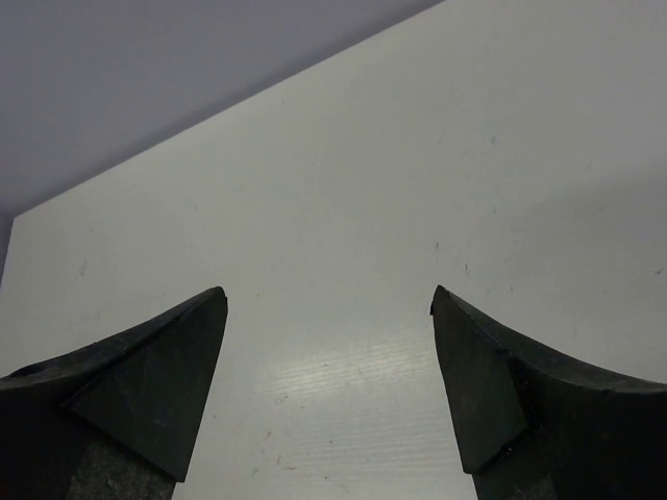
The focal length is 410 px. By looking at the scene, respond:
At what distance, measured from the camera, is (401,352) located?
388mm

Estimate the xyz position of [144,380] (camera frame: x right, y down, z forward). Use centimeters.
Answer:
(-4.4, 2.9, 9.0)

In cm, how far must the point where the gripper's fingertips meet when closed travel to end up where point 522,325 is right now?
25.9

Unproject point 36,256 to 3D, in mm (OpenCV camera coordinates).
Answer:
(-552, 16, 733)

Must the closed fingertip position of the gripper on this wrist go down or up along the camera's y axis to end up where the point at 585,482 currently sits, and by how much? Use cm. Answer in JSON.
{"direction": "down", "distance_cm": 1.8}

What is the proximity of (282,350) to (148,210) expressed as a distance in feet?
1.109

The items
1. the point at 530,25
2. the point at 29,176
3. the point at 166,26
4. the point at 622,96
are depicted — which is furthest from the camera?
the point at 29,176

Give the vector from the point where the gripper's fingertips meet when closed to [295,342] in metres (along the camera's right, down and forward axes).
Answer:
(-0.045, 0.084, 0.294)

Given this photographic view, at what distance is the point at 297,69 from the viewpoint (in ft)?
1.841

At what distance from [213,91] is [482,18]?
364 mm

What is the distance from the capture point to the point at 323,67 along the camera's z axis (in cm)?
54.5

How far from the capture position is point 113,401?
78mm

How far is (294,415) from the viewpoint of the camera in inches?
16.49

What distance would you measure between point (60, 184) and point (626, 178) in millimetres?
860

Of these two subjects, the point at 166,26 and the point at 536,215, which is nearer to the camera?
the point at 536,215

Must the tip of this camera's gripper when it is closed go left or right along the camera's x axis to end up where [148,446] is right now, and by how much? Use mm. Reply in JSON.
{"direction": "left", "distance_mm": 38}

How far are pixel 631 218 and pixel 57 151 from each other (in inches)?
30.99

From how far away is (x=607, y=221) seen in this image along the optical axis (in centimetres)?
34.2

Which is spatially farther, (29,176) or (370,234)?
(29,176)

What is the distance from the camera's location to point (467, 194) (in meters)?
0.404

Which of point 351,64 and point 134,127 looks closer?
point 351,64

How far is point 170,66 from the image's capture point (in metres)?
0.532

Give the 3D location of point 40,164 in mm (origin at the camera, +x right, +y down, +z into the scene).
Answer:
(-511, -142, 686)

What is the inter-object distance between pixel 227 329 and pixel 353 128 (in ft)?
0.934

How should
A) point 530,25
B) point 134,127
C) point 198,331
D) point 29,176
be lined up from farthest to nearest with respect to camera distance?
point 29,176, point 134,127, point 530,25, point 198,331

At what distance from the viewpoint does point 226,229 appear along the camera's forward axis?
538 millimetres

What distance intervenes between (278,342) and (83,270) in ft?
1.346
